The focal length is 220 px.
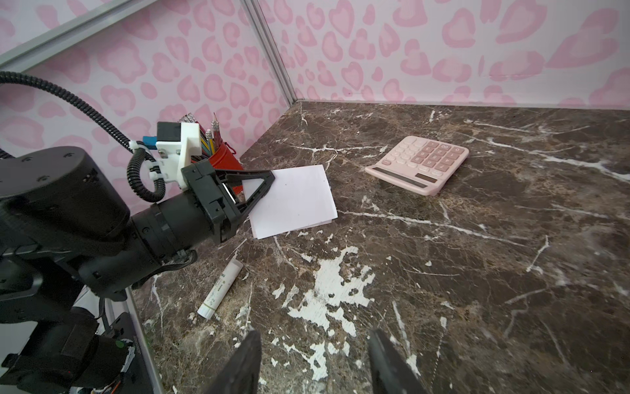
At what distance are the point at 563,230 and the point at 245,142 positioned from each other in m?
0.79

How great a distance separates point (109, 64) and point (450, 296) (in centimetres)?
78.3

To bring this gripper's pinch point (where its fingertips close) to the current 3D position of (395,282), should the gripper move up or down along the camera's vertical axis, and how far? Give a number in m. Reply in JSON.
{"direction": "down", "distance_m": 0.060}

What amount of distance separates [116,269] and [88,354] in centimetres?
26.8

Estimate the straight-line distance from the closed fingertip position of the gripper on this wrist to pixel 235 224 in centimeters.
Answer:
18.9

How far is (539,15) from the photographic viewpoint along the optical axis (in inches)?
13.67

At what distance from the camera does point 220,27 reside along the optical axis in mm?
638

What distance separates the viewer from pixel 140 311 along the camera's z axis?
450 mm

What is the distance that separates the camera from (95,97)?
1.646 ft

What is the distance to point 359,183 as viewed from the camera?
1.447 ft

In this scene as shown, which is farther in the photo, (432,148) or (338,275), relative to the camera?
(432,148)

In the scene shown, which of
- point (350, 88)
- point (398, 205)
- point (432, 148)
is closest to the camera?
point (398, 205)

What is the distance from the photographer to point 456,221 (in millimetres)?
325

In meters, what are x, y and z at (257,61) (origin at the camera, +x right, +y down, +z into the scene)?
(-0.188, -0.427, 0.742)

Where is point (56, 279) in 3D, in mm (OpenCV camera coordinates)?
(-219, 65, 188)

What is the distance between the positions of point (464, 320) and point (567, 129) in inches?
13.37

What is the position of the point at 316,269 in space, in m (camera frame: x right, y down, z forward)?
(0.006, 0.111, 0.361)

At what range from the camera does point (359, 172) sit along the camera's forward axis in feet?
1.51

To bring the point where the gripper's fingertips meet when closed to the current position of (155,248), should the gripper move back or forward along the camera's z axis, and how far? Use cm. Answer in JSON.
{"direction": "forward", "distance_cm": 11.6}

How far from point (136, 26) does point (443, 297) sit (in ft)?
2.61

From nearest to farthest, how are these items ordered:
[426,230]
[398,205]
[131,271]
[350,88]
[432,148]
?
[131,271] < [426,230] < [398,205] < [432,148] < [350,88]

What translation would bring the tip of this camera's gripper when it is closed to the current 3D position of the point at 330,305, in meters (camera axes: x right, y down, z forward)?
(0.025, 0.095, 0.224)

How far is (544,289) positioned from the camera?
244 mm

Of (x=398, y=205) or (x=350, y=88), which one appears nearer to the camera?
(x=398, y=205)

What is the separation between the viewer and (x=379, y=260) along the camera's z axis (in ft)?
1.08

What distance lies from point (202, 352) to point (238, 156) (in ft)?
1.87

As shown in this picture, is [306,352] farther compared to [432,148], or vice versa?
[432,148]
